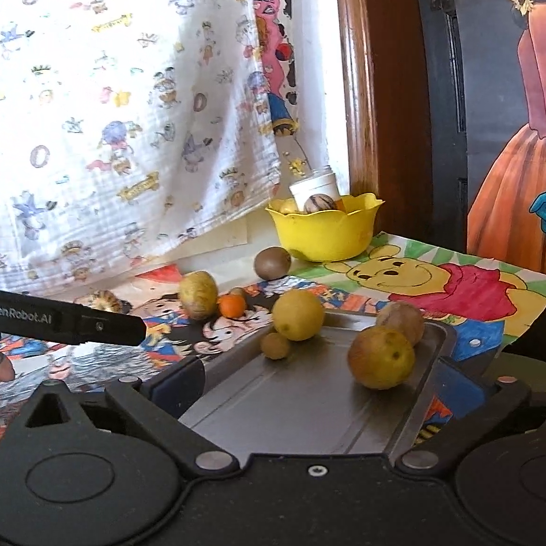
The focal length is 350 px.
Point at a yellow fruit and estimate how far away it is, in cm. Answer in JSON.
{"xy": [296, 311], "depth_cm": 35.9}
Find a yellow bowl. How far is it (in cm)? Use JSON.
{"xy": [323, 235], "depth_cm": 56.4}
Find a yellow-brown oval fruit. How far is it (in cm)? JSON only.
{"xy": [197, 288], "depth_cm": 42.5}
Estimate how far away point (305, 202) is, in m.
0.584
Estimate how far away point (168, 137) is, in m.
0.491
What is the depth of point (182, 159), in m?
0.543
